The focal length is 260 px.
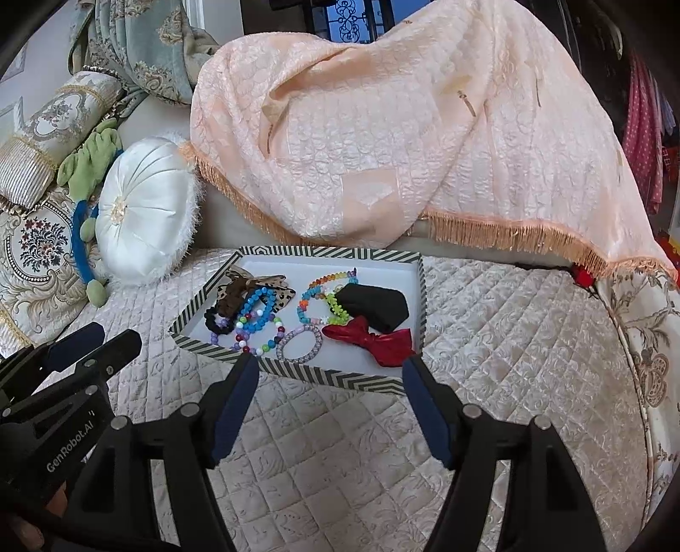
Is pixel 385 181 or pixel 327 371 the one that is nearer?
pixel 327 371

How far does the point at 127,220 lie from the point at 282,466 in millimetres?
576

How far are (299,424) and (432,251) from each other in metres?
0.36

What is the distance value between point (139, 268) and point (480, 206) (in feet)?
2.22

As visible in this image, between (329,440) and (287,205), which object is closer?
(329,440)

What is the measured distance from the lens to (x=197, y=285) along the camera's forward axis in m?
0.47

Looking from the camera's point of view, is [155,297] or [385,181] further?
[155,297]

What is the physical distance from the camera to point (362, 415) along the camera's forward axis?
0.790ft

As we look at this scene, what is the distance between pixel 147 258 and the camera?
456 mm

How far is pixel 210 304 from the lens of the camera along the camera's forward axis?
15.72 inches

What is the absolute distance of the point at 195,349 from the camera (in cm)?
31.5

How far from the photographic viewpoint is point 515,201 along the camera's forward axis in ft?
1.06

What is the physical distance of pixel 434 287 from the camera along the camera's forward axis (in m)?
0.38

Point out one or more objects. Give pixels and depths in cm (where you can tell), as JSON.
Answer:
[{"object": "clear ring bracelet", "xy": [299, 343]}, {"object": "red bow", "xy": [373, 340], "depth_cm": 28.4}]

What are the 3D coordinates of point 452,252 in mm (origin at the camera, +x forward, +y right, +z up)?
(428, 223, 69)

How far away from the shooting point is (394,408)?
0.792 ft

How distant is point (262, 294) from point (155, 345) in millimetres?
202

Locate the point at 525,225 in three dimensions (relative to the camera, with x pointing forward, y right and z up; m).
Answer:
(0.329, 0.323, 0.107)
